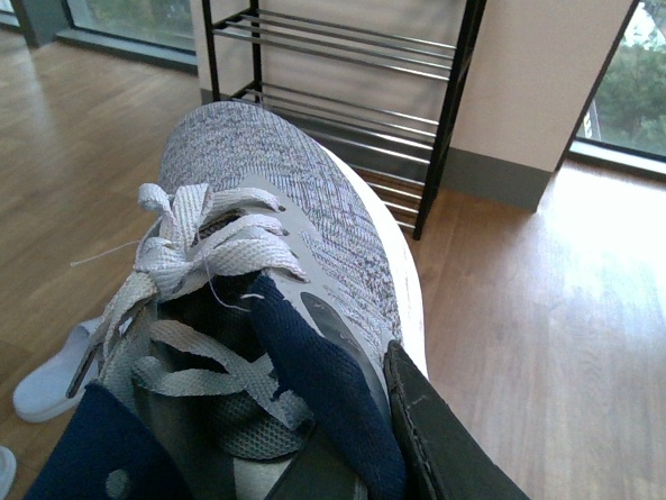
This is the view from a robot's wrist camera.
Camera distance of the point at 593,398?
Around 71.9cm

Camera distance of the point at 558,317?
Around 83.4cm

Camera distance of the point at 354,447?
Around 6.5cm

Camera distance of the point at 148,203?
Around 11.7cm

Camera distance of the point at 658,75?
Around 117.3cm

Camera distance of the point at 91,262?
Around 90.8cm

